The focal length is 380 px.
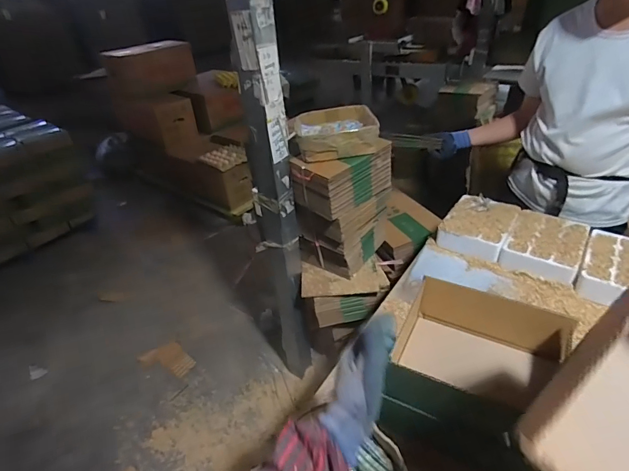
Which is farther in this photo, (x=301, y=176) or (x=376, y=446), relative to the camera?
(x=301, y=176)

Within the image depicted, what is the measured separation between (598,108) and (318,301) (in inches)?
38.57

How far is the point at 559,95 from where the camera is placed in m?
1.031

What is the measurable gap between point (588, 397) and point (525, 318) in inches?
8.21

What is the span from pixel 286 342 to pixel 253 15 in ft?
4.037

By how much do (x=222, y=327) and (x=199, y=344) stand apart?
0.470 ft

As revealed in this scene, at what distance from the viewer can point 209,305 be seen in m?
2.077

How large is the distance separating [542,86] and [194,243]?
227.3cm

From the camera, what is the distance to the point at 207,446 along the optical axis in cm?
146.8

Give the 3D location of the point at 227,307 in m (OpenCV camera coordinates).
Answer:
(-0.474, 0.394, 2.057)

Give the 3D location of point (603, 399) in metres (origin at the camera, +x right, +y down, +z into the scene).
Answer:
(0.301, 0.171, 0.393)

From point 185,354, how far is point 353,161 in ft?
4.453

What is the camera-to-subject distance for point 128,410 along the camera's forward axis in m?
1.615

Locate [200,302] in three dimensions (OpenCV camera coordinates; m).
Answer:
(-0.636, 0.374, 2.105)

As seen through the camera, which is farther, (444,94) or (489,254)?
(444,94)

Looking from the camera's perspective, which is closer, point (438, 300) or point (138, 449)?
point (438, 300)

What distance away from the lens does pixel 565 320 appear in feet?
1.894

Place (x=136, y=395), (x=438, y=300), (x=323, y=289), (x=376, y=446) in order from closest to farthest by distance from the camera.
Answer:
(x=376, y=446)
(x=438, y=300)
(x=323, y=289)
(x=136, y=395)

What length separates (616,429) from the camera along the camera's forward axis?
389 millimetres

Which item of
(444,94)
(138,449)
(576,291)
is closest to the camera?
(576,291)

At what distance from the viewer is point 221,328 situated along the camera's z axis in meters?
2.019

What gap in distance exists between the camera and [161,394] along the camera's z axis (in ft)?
5.464

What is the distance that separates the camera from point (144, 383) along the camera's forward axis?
173.6 cm
